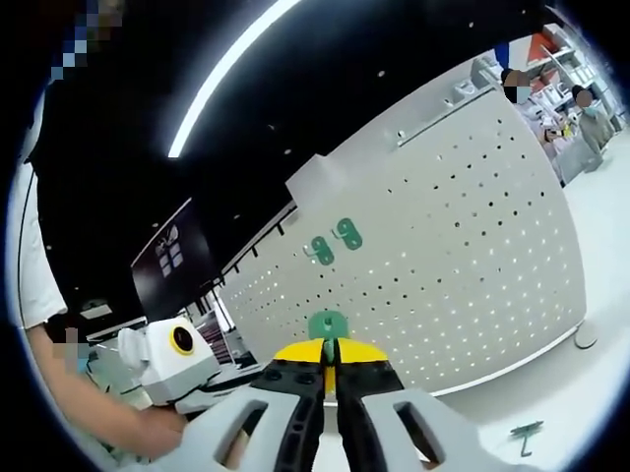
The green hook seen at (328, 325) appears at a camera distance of 12 cm.
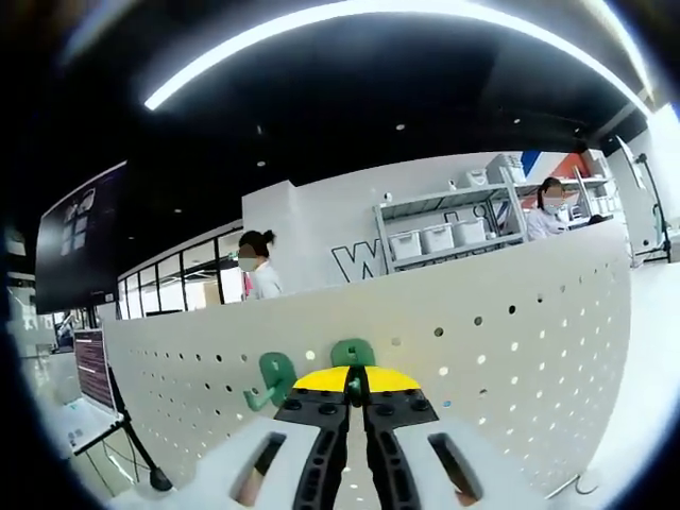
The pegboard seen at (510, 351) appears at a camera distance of 11 cm.
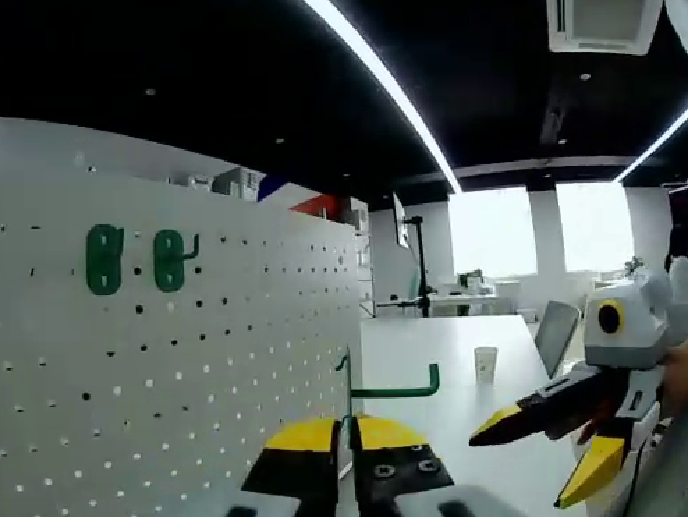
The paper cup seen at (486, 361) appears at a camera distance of 68 cm.
